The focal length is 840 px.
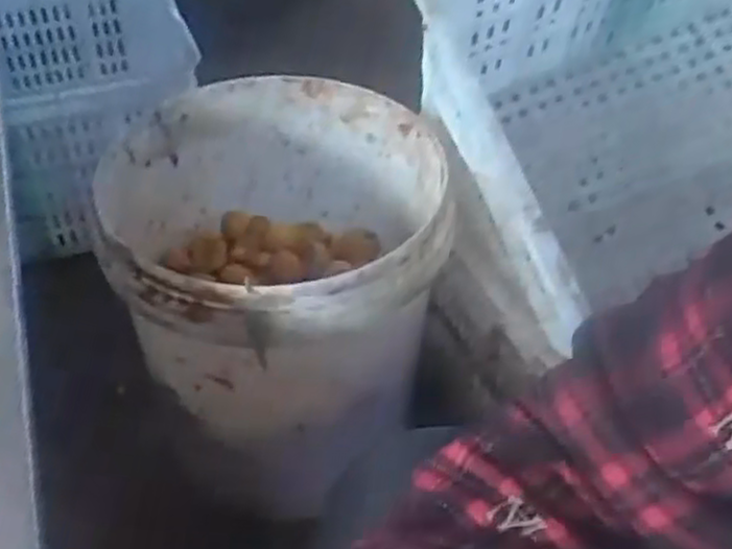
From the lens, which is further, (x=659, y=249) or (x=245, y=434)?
(x=659, y=249)

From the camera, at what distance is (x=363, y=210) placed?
92.6cm

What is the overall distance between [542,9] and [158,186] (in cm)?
42.6

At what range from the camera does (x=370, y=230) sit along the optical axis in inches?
36.47

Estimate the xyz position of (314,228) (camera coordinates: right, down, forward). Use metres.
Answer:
(-0.058, -0.053, 0.956)

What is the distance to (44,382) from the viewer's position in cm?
99.0

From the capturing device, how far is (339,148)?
2.965 ft

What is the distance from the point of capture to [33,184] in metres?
1.093

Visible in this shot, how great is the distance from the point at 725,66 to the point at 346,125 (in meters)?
0.439

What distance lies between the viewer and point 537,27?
868 mm

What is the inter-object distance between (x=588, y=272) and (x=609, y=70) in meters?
0.245

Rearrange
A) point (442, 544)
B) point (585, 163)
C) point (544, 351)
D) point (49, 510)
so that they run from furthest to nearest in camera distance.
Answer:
1. point (585, 163)
2. point (49, 510)
3. point (544, 351)
4. point (442, 544)

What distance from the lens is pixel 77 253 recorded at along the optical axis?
3.921 feet

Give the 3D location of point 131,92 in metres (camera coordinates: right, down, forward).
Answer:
(-0.296, -0.229, 1.055)

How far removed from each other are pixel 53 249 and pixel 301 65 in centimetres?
103.5

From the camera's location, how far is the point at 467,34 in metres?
0.819

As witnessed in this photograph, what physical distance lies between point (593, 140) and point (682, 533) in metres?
0.678

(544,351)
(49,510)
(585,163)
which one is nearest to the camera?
(544,351)

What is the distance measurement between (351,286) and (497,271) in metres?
0.210

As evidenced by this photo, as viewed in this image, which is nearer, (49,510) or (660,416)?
(660,416)

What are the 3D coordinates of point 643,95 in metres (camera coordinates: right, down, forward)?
(0.316, -0.204, 0.964)

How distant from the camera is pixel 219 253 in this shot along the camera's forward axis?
907 millimetres

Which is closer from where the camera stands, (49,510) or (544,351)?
(544,351)
